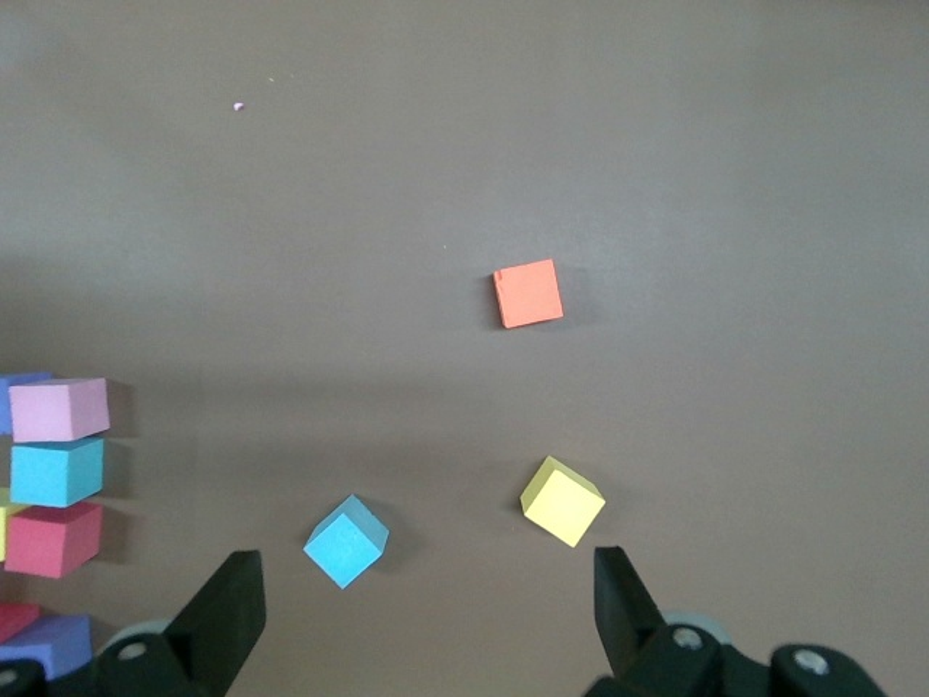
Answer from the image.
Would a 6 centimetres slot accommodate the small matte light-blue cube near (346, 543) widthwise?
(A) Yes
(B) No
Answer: (B)
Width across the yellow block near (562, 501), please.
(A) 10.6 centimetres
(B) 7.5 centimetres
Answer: (B)
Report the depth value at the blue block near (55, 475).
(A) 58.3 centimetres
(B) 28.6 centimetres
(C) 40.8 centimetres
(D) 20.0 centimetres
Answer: (A)
